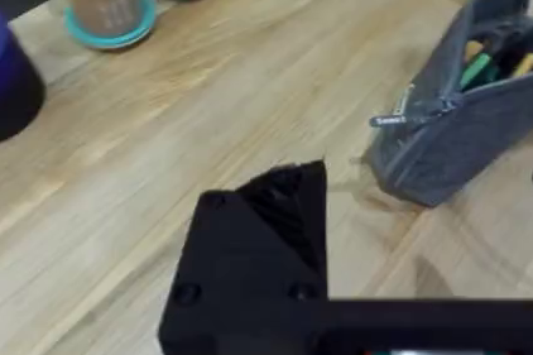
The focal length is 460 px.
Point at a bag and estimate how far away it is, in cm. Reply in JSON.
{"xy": [459, 126], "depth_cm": 34.5}
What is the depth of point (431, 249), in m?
0.37
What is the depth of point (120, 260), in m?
0.34
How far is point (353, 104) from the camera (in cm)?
43.0
